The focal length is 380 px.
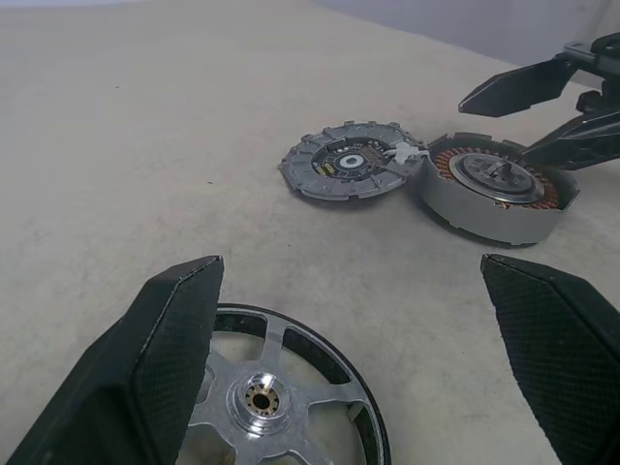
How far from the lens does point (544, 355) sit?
74 mm

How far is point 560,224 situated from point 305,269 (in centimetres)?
16.9

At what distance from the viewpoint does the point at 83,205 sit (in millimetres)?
211

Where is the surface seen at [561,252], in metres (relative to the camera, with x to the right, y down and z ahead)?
(0.146, 0.010, 0.220)

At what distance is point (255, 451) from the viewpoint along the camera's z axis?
100 mm

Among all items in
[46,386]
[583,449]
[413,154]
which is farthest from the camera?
[413,154]

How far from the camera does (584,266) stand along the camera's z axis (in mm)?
212

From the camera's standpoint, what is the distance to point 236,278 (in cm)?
18.4

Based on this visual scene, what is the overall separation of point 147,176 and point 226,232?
0.072 m

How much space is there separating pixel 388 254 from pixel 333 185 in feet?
0.178

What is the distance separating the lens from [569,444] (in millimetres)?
67

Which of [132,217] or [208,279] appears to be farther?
[132,217]

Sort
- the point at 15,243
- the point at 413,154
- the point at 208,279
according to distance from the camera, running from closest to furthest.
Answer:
the point at 208,279, the point at 15,243, the point at 413,154

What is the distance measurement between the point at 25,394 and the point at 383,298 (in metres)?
0.145

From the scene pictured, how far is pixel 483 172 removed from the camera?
228mm

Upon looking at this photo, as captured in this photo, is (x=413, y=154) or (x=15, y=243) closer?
(x=15, y=243)

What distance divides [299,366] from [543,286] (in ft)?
0.303

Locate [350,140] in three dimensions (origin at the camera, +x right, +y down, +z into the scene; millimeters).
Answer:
(28, -65, 265)

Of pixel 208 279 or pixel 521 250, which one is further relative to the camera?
pixel 521 250

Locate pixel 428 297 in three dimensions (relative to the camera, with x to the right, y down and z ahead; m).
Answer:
(0.058, 0.031, 0.186)

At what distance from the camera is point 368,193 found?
225 mm

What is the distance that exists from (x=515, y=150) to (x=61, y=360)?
27.1cm

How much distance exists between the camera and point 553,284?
73mm
